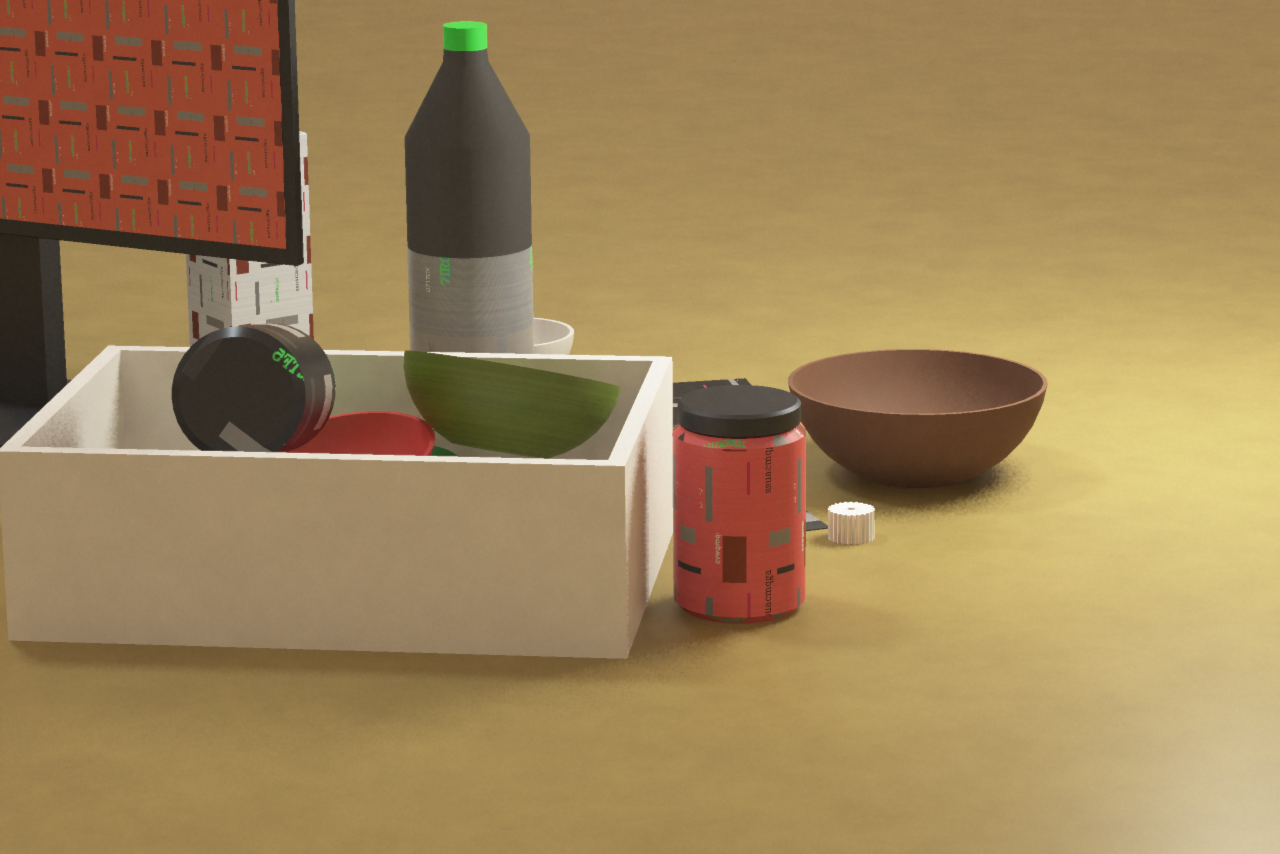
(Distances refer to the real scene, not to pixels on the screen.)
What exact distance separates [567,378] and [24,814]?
49.0 cm

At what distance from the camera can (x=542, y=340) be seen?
280.1cm

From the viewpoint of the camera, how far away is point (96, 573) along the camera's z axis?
2.18m

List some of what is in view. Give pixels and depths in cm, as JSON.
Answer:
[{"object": "gear", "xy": [851, 523], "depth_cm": 236.7}, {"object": "jar", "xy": [253, 389], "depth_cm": 218.9}]

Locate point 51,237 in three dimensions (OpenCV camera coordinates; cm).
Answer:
(-43.0, -13.8, 262.9)

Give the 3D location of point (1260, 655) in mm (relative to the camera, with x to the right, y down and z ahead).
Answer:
(370, 136, 2148)

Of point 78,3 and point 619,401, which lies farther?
point 78,3

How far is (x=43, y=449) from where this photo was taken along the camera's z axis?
216.7 cm

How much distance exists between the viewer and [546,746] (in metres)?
2.01

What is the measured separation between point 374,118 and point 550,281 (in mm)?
803

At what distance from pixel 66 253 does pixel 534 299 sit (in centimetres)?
46.8

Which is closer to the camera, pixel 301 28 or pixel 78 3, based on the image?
pixel 78 3

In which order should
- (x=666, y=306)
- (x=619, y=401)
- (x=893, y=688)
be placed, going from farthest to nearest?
(x=666, y=306), (x=619, y=401), (x=893, y=688)

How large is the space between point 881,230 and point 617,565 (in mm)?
1211

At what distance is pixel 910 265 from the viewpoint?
315.8 cm

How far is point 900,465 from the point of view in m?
2.46

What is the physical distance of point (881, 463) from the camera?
8.074ft

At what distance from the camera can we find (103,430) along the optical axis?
2.36 m
